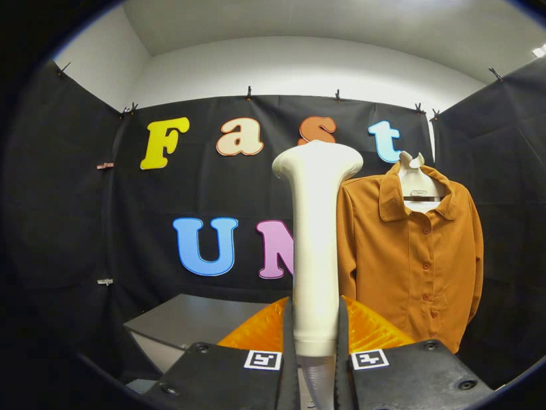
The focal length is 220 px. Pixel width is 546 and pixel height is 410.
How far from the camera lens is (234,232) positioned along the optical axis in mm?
1022

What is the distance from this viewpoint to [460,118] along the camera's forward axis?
0.811 meters

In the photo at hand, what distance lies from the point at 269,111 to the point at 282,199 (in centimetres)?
58.0

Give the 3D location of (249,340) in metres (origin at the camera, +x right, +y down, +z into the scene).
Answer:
(-0.015, 0.072, 0.083)

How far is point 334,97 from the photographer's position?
1.176m

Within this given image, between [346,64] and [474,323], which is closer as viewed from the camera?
[474,323]

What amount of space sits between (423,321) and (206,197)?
1.041 m

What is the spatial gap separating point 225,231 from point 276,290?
40.7cm

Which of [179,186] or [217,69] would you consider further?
[217,69]

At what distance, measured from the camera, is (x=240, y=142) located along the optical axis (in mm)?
1081

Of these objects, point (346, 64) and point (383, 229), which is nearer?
point (383, 229)

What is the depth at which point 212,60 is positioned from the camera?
4.281 feet

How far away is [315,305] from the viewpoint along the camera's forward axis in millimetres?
111

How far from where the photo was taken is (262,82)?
1233 mm

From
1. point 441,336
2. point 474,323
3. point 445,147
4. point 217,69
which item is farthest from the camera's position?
point 217,69

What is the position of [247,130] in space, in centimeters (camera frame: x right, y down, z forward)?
(-15.1, -44.7, 109.1)

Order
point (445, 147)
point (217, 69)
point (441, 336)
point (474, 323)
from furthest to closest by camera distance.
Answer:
point (217, 69), point (445, 147), point (474, 323), point (441, 336)

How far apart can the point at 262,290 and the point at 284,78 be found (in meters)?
1.483

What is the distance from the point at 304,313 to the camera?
0.110m

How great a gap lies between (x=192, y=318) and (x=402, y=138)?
1453mm

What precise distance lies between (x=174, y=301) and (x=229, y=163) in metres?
0.763

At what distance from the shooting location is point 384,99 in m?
1.211

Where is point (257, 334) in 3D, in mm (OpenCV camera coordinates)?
(-12, 72, 88)
